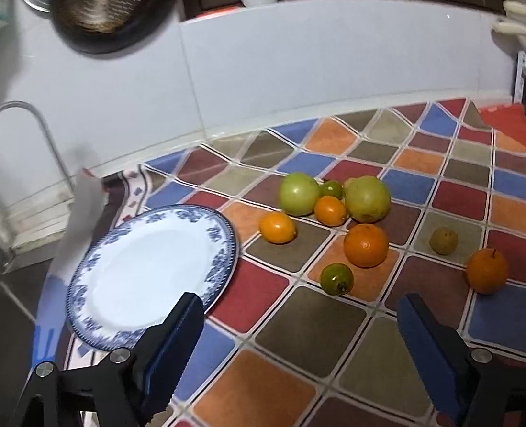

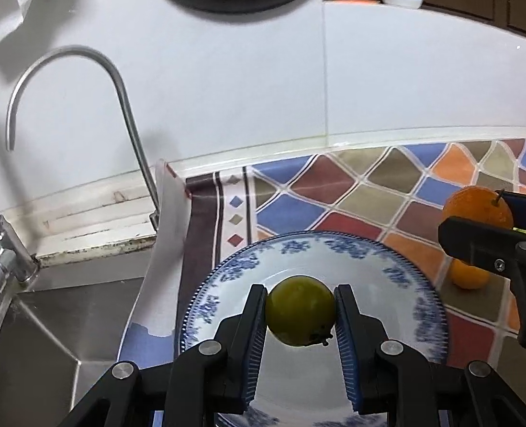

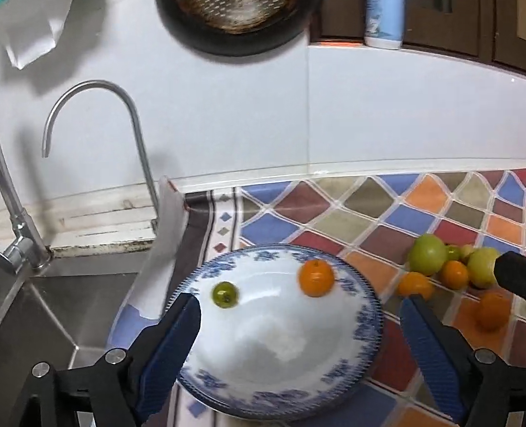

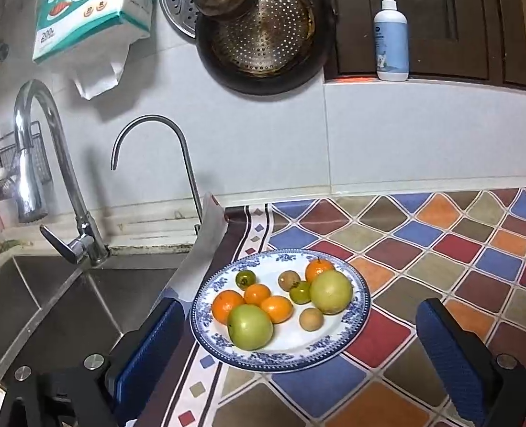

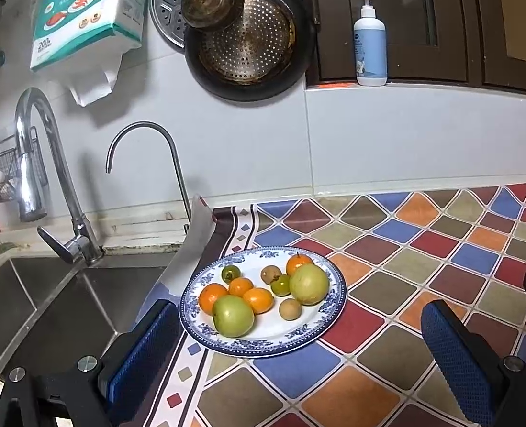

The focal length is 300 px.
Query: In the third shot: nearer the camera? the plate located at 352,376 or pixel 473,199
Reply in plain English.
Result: The plate located at 352,376 is nearer.
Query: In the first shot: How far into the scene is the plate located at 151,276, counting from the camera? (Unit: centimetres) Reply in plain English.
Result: Roughly 30.2 centimeters from the viewpoint.
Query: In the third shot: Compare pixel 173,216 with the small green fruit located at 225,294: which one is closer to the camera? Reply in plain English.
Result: The small green fruit located at 225,294 is nearer.
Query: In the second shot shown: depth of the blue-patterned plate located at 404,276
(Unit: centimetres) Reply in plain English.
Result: Looks like 24.0 centimeters.
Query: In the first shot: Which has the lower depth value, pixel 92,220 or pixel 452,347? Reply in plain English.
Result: Looks like pixel 452,347.
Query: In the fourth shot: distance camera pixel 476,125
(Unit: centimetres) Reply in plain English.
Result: 43.1 centimeters or so.
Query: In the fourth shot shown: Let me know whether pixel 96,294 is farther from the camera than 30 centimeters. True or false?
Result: True.
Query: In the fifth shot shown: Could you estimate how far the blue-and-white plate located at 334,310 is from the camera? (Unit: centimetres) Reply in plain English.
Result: Its depth is about 32.0 centimeters.
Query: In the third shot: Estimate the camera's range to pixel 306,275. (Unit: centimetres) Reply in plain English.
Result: 29.1 centimeters or so.
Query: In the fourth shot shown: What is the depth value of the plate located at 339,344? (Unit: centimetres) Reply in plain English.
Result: 26.6 centimeters or so.
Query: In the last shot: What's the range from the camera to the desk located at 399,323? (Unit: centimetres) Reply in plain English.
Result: Roughly 29.3 centimeters from the viewpoint.
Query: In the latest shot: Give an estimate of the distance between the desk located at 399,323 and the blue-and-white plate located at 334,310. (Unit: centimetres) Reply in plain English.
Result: That's roughly 7.8 centimeters.
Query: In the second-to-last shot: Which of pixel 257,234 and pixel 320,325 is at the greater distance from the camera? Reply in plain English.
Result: pixel 257,234
